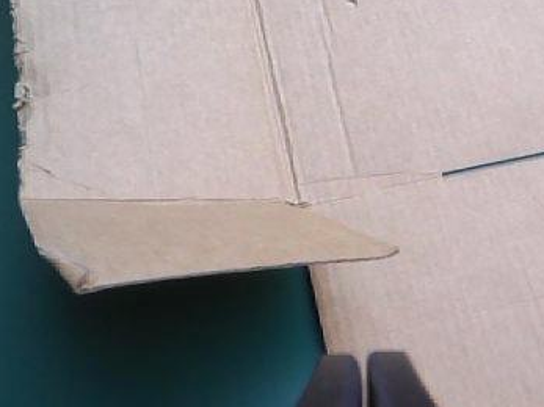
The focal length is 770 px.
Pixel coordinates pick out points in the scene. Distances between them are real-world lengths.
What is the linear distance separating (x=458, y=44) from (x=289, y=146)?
0.086 meters

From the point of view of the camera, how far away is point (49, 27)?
0.345 meters

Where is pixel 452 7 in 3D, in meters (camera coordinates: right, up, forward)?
(0.079, 0.086, 0.333)

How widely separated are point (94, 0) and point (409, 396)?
29.0 cm

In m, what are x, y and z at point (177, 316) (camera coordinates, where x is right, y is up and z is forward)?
(-0.034, -0.041, 0.287)

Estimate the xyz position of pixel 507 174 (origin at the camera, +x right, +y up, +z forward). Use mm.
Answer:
(93, 12, 298)

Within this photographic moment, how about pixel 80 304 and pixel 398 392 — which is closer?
pixel 398 392

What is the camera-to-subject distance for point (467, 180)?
0.980 ft

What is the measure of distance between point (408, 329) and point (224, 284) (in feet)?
0.229

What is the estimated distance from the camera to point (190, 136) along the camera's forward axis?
0.317 meters

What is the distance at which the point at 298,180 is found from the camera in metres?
0.305

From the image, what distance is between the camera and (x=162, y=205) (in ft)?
0.967

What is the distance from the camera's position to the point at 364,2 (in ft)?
1.110

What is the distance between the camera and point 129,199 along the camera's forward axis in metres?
0.306

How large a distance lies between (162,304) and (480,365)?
0.117 m

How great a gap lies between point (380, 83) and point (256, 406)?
0.458 feet

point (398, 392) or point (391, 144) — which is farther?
point (391, 144)

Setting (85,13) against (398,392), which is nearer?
(398,392)

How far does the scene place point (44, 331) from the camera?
28.9cm

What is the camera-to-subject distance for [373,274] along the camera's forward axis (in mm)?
286

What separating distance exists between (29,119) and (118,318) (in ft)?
0.308
